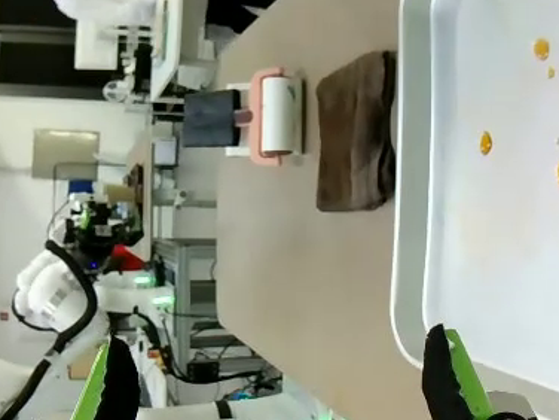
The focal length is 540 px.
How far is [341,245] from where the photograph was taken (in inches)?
25.26

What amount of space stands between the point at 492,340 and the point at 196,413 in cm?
69.0

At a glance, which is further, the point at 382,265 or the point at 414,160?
the point at 382,265

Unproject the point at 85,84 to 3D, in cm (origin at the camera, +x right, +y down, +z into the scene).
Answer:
(-226.9, -146.0, 597.0)

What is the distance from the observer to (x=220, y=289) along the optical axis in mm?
1153

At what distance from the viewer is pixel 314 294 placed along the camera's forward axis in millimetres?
712

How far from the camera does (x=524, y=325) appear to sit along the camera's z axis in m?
0.36

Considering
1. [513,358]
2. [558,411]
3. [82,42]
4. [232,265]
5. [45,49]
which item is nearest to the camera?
[558,411]

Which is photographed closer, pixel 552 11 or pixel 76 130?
pixel 552 11

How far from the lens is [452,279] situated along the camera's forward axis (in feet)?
1.45

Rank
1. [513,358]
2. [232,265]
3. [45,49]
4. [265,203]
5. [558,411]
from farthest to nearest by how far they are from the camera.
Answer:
[45,49] → [232,265] → [265,203] → [513,358] → [558,411]

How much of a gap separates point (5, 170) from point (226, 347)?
14.305 feet

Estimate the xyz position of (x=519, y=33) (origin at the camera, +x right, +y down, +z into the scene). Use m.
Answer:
(0.181, -0.129, 0.364)

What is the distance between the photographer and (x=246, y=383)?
2.51 metres

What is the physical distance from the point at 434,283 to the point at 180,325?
6.755 feet

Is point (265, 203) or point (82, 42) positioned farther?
point (82, 42)

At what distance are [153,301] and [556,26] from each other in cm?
229.7

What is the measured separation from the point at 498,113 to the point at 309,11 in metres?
0.41

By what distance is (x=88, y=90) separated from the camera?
5.99 metres

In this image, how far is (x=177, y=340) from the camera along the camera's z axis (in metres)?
2.38

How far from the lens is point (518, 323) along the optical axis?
1.206ft

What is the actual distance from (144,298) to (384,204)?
2040mm

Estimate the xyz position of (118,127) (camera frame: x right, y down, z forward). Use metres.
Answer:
(-1.881, -0.955, 6.106)
